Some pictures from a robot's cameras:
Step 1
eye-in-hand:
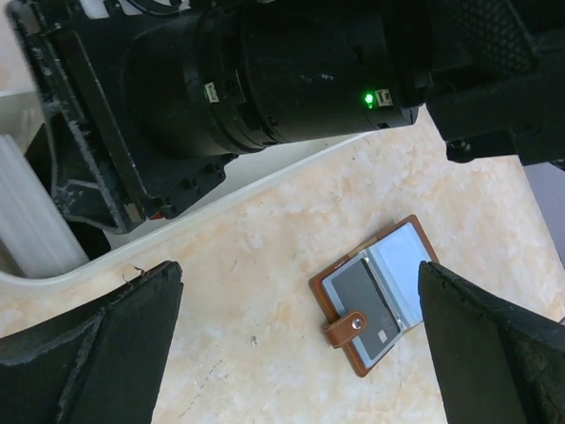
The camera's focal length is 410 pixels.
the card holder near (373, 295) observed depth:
0.41m
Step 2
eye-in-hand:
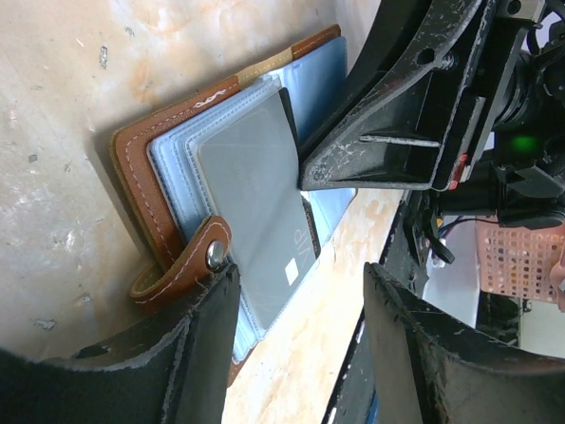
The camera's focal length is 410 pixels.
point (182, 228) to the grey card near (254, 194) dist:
0.04m
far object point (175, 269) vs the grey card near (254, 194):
the grey card near (254, 194)
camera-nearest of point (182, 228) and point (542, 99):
point (182, 228)
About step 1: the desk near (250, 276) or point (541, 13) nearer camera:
point (541, 13)
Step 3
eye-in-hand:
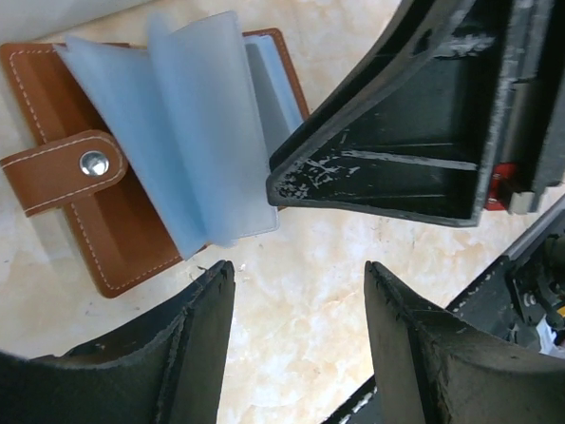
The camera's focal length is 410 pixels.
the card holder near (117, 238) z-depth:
0.17m
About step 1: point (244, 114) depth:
0.15m
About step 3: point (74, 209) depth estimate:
0.16m
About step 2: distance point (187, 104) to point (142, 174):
0.03m
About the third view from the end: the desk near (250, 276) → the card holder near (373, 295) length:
0.13m
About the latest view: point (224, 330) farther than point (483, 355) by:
0.06m
